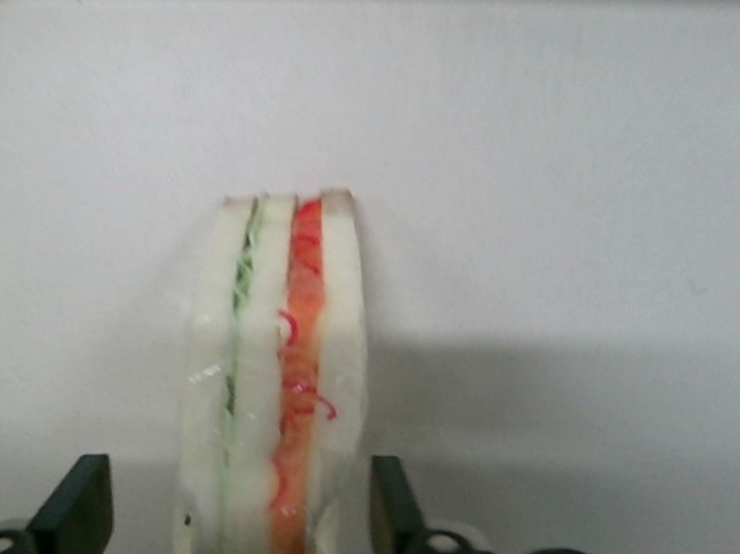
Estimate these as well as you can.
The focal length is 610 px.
(1) How much lateral travel brings the tool tip in line with the sandwich in cm?
Solution: To line the gripper up with the sandwich, it needs to move 0.7cm to the right.
(2) How much lateral travel brings the tool tip in line with the cream tray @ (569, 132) in cm?
Solution: To line the gripper up with the cream tray, it needs to move 11.1cm to the right.
